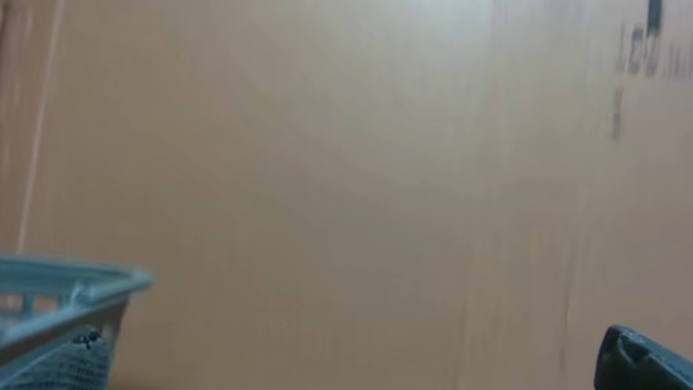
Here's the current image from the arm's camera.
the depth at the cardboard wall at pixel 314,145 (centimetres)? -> 67.1
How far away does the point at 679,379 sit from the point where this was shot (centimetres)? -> 6.8
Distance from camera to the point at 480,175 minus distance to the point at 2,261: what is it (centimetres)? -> 17.5
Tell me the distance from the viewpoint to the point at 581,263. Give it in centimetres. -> 64.7
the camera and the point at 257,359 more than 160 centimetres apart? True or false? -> False.
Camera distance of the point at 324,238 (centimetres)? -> 66.3
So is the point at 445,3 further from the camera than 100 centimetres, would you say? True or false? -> False.
